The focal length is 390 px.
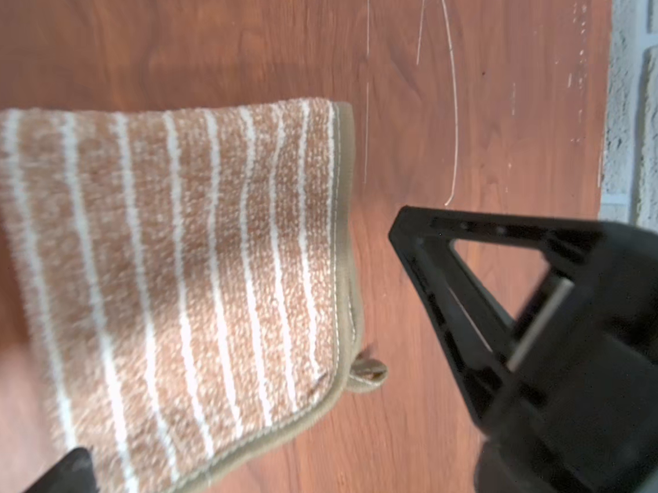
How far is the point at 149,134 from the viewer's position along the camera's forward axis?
0.422ft

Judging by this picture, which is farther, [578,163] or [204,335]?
[578,163]

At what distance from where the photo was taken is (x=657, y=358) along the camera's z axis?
9.0cm

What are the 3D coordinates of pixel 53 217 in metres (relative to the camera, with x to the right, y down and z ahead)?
(-0.085, -0.008, 0.111)

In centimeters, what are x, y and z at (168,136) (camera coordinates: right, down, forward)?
(-5.7, -3.7, 13.2)

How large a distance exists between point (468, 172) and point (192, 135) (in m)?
0.19

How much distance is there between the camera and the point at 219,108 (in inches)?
5.82

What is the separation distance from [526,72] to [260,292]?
25.4 centimetres

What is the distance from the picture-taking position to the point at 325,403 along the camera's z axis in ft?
0.64

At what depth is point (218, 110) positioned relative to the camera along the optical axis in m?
0.15

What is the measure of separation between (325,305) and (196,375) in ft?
0.22

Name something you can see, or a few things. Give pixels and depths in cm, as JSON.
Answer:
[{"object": "dishcloth", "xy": [174, 269], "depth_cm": 13.8}]

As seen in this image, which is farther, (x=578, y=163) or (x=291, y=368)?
(x=578, y=163)

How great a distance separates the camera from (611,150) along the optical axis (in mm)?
463

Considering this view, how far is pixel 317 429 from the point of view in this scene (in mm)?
207

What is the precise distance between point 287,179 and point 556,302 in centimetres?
10.4

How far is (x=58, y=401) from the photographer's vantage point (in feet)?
0.39
